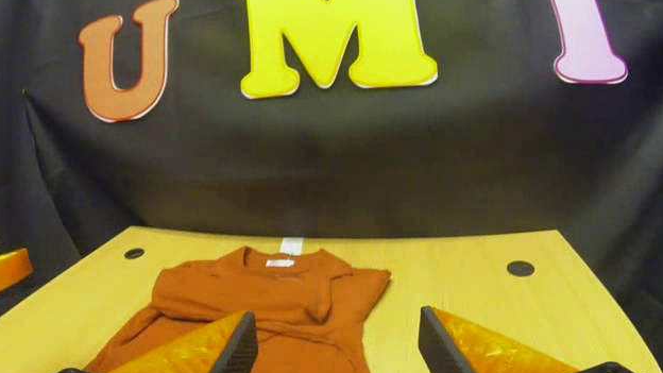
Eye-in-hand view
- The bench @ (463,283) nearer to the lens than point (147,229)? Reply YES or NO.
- YES
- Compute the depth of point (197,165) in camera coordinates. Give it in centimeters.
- About 70 centimeters
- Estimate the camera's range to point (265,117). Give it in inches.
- About 25 inches
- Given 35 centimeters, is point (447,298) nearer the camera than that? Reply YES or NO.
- NO
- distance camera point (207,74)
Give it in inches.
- About 25 inches
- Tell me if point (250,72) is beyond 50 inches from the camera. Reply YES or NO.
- NO
